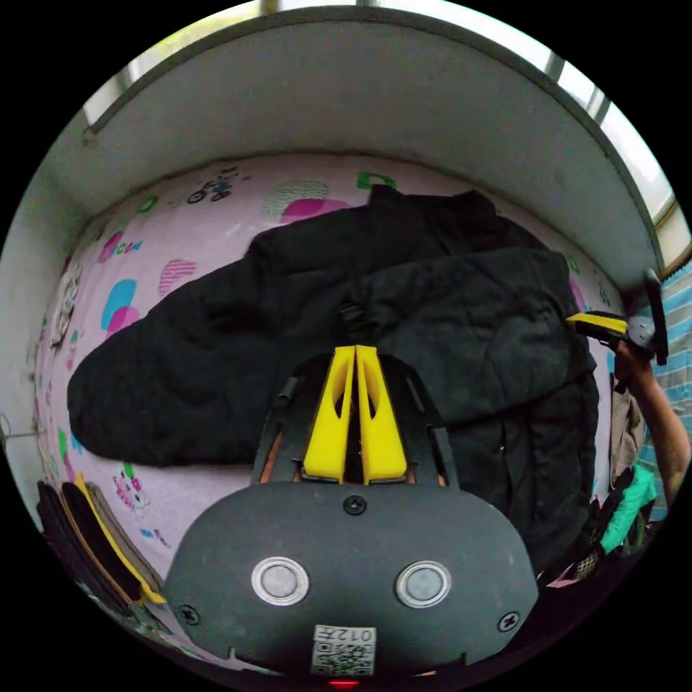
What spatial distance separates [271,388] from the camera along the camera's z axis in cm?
16.1

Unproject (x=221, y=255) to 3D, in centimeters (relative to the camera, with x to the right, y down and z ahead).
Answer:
(-17.3, -13.2, 23.0)

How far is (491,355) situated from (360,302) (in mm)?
129

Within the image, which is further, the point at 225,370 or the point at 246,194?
the point at 246,194

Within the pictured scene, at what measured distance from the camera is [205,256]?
22.9cm

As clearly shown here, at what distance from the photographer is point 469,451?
152 millimetres

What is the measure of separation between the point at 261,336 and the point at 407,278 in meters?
0.139

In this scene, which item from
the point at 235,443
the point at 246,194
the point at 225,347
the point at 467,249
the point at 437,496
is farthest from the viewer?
the point at 246,194

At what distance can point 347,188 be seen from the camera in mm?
272

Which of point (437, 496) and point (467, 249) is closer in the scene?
point (437, 496)

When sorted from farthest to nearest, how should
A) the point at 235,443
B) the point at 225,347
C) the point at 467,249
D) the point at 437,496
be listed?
the point at 467,249
the point at 225,347
the point at 235,443
the point at 437,496

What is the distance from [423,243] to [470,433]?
209 mm

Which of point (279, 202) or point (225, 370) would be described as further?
point (279, 202)

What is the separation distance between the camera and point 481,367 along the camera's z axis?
0.155 meters

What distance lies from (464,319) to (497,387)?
0.226 feet

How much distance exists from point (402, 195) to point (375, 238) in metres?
0.111

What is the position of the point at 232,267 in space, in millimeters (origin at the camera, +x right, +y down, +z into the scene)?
(-117, -85, 177)

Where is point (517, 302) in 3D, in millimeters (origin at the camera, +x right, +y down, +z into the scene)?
(174, -50, 160)

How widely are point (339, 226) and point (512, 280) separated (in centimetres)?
19.3

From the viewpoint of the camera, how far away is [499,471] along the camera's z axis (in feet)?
0.504

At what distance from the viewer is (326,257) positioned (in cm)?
18.7

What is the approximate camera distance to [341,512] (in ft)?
0.147

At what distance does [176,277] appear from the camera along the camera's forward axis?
219 millimetres
